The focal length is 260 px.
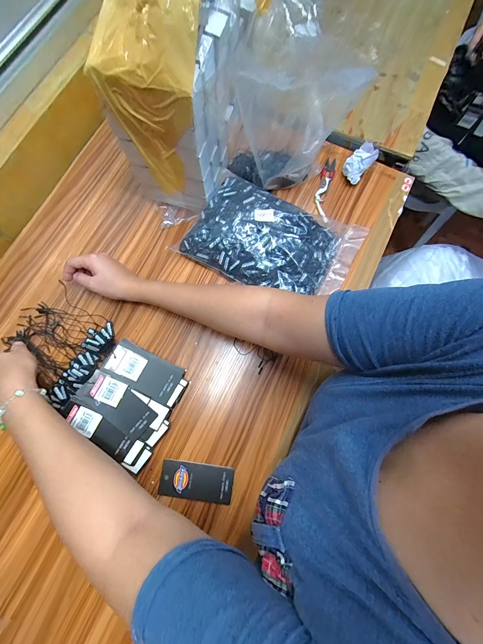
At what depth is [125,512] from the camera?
246 mm

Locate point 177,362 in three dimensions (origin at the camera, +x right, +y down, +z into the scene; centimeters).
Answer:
(-10.6, 6.7, 43.1)

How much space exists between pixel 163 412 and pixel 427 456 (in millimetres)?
329

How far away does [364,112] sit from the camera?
530 mm

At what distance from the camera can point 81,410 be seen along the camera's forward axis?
367mm

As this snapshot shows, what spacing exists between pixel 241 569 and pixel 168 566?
0.06 meters

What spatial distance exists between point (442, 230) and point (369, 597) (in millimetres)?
1905

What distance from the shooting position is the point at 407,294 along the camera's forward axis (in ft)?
0.77

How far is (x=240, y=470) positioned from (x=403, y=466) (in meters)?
0.26

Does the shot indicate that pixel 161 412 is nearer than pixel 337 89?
No

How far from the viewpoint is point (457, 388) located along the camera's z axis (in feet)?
0.61

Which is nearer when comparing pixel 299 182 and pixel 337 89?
pixel 337 89

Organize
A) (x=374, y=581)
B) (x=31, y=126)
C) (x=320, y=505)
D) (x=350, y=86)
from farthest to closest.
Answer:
(x=31, y=126)
(x=350, y=86)
(x=320, y=505)
(x=374, y=581)

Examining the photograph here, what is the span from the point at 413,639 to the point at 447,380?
14.7 cm

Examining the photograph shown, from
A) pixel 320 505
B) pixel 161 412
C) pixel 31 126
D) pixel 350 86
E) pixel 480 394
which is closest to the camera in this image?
pixel 480 394

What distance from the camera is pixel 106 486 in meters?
0.26

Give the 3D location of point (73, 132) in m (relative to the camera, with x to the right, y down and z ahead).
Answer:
(-0.324, -0.366, 0.502)

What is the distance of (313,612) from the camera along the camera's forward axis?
0.16 m

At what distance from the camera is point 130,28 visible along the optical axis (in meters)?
0.26

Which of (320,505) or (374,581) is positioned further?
(320,505)

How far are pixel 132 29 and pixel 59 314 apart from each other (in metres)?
0.39

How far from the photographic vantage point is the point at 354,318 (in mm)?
259

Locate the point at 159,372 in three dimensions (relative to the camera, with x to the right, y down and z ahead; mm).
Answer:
(-127, 78, 404)
